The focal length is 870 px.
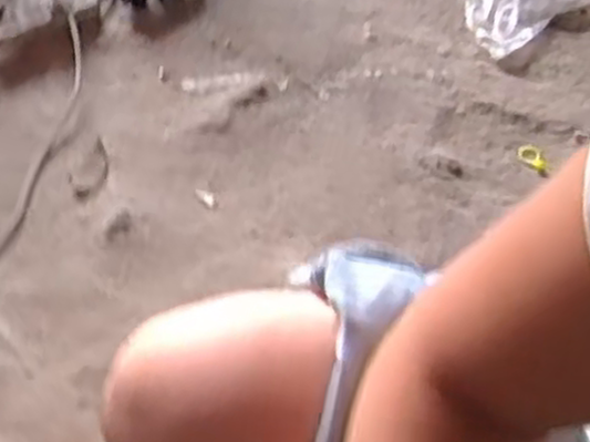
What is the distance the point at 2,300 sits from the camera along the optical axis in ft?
3.368

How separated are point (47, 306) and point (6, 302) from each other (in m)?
0.051

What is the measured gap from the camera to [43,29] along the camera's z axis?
4.109ft

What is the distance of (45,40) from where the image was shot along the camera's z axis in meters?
1.226

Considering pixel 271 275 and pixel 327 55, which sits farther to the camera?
pixel 327 55

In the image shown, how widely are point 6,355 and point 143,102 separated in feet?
1.347

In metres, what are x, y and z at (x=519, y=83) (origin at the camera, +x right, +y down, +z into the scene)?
(0.307, -0.189, 1.213)

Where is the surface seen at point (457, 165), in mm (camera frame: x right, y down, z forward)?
(208, -72, 1136)

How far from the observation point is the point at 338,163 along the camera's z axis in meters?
1.137

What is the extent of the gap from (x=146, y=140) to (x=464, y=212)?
0.428 metres

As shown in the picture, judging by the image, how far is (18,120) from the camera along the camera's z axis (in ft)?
3.861

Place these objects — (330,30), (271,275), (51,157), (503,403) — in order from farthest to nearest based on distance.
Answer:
(330,30)
(51,157)
(271,275)
(503,403)

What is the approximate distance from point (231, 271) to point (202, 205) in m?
0.134

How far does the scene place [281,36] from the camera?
126.2cm

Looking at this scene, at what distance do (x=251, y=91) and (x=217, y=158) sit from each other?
12.1 cm

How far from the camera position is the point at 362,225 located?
1086mm

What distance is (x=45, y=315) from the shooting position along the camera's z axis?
3.338 feet

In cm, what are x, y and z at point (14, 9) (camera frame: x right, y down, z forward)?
(-41.9, -31.6, 126.0)

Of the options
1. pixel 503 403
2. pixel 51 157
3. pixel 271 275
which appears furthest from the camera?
pixel 51 157

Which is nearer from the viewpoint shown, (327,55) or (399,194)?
(399,194)

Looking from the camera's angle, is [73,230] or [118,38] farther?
[118,38]

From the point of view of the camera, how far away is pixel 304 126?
46.24 inches

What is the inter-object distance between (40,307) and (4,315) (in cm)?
4.2
